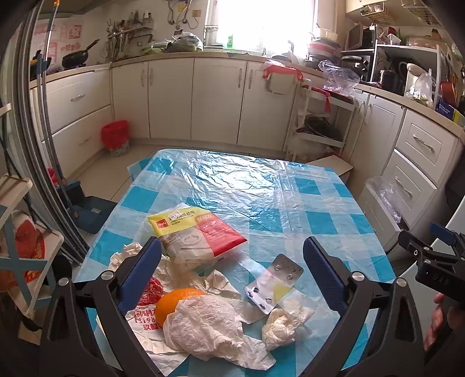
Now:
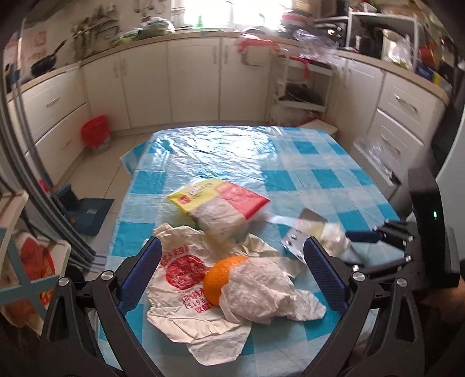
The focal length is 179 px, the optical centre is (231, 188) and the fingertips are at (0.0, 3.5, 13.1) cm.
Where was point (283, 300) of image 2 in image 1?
[222, 343]
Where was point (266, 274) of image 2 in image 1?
[214, 314]
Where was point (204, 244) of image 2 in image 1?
[167, 270]
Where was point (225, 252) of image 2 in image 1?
[185, 282]
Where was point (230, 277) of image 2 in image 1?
[177, 308]
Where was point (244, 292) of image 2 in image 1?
[187, 325]
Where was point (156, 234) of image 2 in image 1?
[125, 250]
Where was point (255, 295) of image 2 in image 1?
[196, 331]
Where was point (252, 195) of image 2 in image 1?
[229, 231]
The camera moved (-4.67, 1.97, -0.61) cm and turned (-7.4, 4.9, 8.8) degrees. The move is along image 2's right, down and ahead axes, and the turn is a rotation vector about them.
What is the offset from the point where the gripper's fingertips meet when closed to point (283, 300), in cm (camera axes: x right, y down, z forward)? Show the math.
Same point in image 1: (222, 343)
Lens distortion: too large to triangulate
Depth ≈ 14.1 cm
Right of the camera ≈ 4.9 cm
Down from the camera ≈ 10.6 cm
From the fingertips = (right, down, depth) − fingertips = (4.9, 10.6, 14.1) − (0.0, 3.5, 13.1) = (4.9, 7.1, 1.0) cm
Would the fingertips close on that exact spot? no
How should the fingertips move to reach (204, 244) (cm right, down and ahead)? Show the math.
Same point in image 1: (167, 270)
Lens distortion: too large to triangulate
Depth ≈ 19.9 cm
Right of the camera ≈ -3.1 cm
Down from the camera ≈ 6.5 cm
From the fingertips = (right, down, depth) − fingertips = (-3.1, 6.5, 19.9) − (0.0, 3.5, 13.1) = (-3.1, 3.0, 6.8) cm
Would the fingertips close on that exact spot? no
